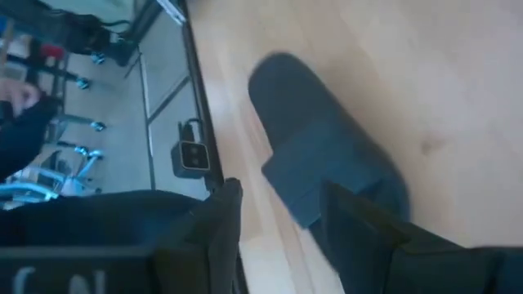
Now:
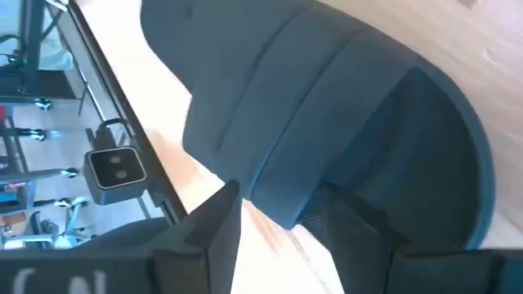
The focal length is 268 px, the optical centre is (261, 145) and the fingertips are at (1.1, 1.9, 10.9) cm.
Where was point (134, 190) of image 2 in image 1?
[198, 174]
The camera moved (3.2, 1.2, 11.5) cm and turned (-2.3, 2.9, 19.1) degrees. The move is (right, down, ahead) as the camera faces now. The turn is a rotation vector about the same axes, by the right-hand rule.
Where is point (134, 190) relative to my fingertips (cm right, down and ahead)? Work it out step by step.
Match in image 1: (198, 174)
Lens distortion: small
Without the rotation = (198, 174) rotated by (2.3, -2.9, -19.1) degrees = (195, 185)
Parallax in x = 195 − 134 = 61 px
Pixels from centre = 195 − 261 = -66 px
Depth = (focal length × move right − pixels from centre × move ahead) / parallax = (268 × 3.2 − (-66) × 11.5) / 61 = (857.6 − (-759)) / 61 = 1616.6 / 61 = 26.5 cm
Right of the camera = (x − centre x) × depth / focal length = (134 − 261) × 26.5 / 268 = -12.6 cm
Down from the camera = (y − centre y) × depth / focal length = (190 − 145) × 26.5 / 268 = 4.4 cm
From the fingertips = (right, down, depth) − fingertips = (-12.6, 4.4, 26.5) − (1.1, 1.9, 10.9) = (-13.7, 2.5, 15.6) cm
Between the fingers? no
